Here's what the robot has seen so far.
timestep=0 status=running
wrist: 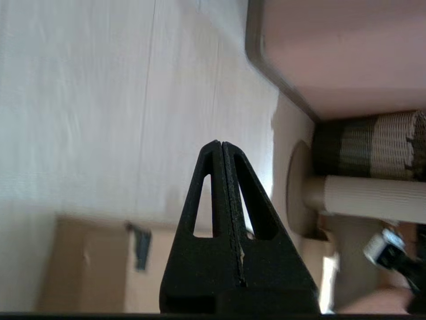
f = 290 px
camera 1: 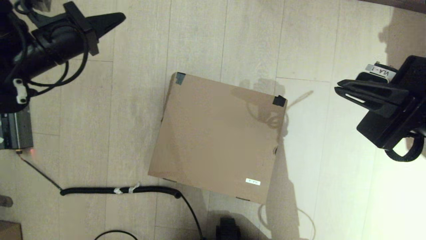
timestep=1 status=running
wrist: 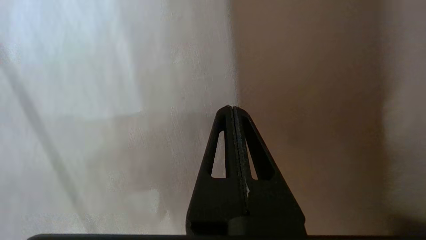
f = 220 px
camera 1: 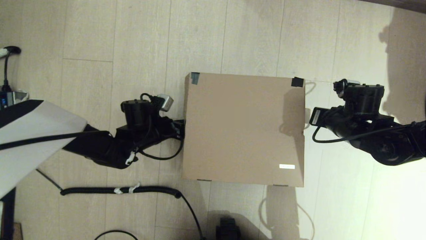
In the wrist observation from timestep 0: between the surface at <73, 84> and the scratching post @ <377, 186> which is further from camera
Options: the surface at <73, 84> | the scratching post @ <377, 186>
the scratching post @ <377, 186>

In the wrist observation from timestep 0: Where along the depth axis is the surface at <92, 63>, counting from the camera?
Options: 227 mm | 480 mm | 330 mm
330 mm

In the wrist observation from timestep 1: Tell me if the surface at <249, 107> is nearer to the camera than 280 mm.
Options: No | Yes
Yes

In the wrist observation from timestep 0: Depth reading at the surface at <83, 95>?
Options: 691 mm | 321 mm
321 mm

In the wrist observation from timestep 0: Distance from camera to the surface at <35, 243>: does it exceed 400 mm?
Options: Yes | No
No

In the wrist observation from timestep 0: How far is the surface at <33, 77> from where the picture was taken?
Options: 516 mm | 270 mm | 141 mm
270 mm

